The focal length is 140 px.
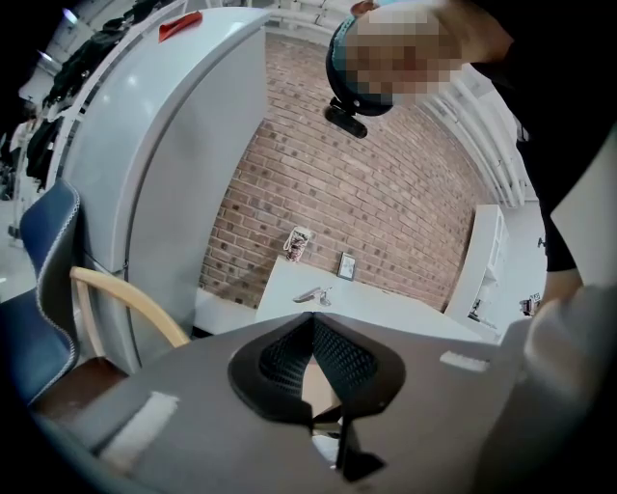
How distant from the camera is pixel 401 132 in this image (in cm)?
82.6

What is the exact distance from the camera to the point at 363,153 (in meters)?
0.806

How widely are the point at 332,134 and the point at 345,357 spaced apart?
1012 mm

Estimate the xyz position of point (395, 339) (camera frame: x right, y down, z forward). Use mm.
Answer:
(47, 51, 64)

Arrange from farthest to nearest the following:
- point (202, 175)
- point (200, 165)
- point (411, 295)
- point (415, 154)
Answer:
point (411, 295) > point (415, 154) > point (202, 175) > point (200, 165)

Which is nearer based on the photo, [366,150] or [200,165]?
[200,165]

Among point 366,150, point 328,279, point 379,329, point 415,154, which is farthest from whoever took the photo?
point 415,154

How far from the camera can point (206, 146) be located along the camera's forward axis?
36.0 cm

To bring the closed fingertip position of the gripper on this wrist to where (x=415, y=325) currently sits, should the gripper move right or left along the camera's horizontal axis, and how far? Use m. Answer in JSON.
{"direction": "right", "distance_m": 0.420}

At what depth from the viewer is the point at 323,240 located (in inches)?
33.11

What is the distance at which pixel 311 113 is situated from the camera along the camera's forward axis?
2.358ft

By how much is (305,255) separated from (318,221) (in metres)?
0.208

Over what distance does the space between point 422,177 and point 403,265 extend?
0.705 metres

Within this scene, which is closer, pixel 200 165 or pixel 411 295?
pixel 200 165

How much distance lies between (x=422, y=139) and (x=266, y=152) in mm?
1233

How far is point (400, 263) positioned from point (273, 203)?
3.127 feet

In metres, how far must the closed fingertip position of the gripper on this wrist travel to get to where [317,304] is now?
0.301

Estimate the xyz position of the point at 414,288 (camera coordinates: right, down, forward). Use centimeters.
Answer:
(85.6, 35.5, 102.0)

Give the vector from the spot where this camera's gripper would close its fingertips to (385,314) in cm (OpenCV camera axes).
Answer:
(28.2, 21.2, 38.2)

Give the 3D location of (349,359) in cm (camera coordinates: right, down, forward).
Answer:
(2.2, 6.3, 6.6)

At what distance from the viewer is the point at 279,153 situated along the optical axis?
2.401ft

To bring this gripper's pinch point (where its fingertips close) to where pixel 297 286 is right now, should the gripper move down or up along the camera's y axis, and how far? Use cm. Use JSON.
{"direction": "down", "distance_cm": 8.2}

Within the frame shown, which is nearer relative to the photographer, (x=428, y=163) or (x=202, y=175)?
(x=202, y=175)

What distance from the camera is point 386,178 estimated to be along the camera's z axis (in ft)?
2.796

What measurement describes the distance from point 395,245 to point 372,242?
0.198 m

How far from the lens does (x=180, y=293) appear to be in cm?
51.7

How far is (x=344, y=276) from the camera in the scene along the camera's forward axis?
2.728ft
